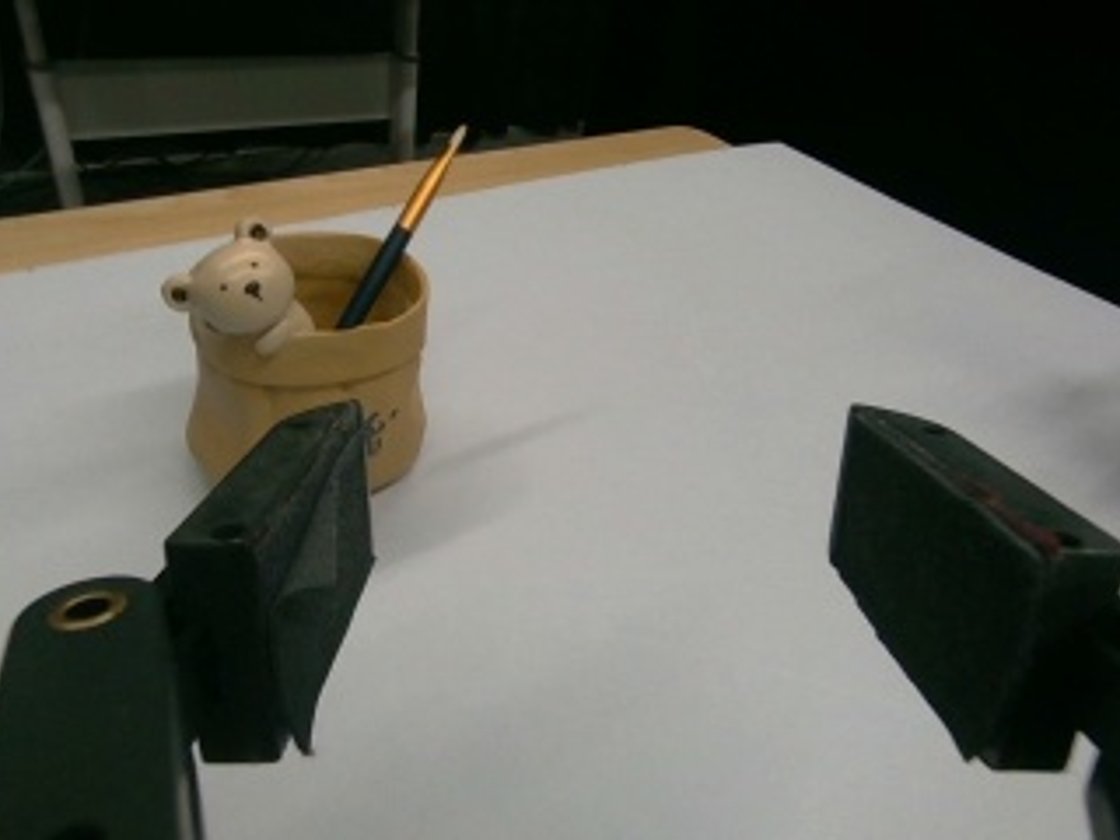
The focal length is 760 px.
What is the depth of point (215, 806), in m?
0.192
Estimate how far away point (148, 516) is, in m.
0.261
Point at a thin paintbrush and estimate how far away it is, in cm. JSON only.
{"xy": [376, 278], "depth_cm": 26.5}
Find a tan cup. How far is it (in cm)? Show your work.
Position in the image: (330, 365)
Edges: (196, 355), (417, 362)
Size in the image = sqrt((417 - 196)^2 + (362 - 355)^2) = 221 px
Physical size ≈ 7.0 cm
Distance = focal length * physical size / size in the image = 760 * 7.0 / 221 = 24.1 cm
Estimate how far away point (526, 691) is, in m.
0.231
